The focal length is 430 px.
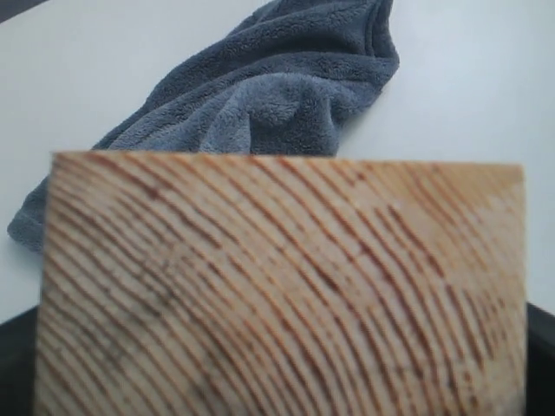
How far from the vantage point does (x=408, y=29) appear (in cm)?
36.4

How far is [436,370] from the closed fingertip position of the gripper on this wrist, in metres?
0.06

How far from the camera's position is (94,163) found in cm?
6.3

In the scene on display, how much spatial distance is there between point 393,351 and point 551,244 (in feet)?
1.10

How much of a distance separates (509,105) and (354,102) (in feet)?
0.44

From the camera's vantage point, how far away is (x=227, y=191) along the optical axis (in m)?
0.06

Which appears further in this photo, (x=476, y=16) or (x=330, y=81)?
(x=476, y=16)

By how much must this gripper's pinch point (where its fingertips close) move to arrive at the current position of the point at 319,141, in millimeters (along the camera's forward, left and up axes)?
(175, -28, 65)

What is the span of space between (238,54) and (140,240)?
0.28 metres

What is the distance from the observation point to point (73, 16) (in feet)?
1.29

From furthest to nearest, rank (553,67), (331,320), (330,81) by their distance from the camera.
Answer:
1. (553,67)
2. (330,81)
3. (331,320)

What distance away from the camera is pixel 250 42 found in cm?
31.5

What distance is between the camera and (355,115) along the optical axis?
1.173 ft

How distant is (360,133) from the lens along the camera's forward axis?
0.35 m

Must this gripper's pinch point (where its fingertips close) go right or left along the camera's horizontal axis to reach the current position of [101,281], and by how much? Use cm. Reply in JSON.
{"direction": "left", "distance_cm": 2.7}

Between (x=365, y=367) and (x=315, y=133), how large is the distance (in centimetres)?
24.2

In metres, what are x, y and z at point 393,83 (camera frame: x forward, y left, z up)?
(0.359, -0.098, 0.088)

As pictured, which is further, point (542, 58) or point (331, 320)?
point (542, 58)

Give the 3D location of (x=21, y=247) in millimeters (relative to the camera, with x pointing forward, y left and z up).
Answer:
(367, 217, -50)

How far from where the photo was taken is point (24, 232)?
35.0 cm

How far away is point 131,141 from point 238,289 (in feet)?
0.89

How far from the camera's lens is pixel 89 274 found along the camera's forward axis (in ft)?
0.20

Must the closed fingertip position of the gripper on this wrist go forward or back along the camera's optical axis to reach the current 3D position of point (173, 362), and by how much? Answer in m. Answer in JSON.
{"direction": "back", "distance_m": 0.060}

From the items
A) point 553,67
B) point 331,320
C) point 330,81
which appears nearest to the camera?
point 331,320

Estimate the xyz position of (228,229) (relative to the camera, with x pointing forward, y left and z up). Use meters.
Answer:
(0.062, 0.007, -0.006)

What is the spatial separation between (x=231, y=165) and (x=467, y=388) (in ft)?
0.15

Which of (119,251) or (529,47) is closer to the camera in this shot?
(119,251)
